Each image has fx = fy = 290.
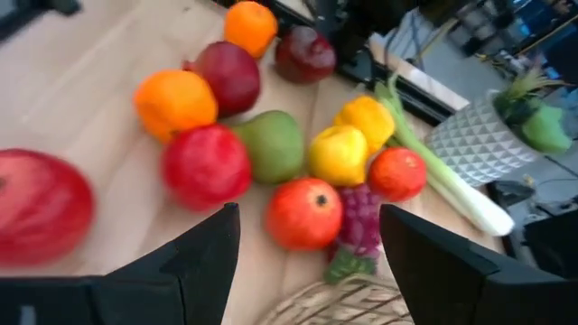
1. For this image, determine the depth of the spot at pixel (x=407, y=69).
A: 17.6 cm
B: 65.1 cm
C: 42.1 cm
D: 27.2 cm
B
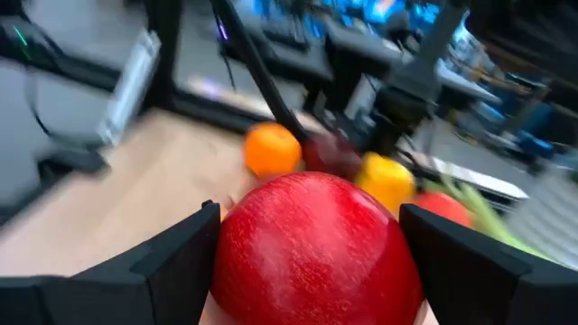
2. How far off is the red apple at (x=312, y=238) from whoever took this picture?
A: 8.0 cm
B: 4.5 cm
A
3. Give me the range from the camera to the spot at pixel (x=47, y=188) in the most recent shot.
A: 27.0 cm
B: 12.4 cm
A
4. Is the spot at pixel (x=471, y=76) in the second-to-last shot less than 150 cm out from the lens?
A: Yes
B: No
B
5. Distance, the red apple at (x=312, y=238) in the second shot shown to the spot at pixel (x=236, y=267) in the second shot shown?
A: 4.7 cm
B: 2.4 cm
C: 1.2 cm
B
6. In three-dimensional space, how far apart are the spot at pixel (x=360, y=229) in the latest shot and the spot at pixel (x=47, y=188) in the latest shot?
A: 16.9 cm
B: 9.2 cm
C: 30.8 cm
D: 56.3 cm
C
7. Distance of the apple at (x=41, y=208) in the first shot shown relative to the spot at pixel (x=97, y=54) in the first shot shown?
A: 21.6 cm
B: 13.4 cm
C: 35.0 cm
A
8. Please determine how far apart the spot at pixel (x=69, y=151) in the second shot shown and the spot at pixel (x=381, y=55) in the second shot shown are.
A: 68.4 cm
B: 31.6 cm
A
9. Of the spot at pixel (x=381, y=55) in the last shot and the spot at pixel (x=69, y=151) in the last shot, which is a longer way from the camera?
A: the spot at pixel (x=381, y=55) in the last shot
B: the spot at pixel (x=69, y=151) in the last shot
A
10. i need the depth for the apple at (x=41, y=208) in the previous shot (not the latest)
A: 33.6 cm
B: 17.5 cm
B
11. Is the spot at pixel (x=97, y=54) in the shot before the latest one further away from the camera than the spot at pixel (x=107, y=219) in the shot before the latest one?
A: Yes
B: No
A
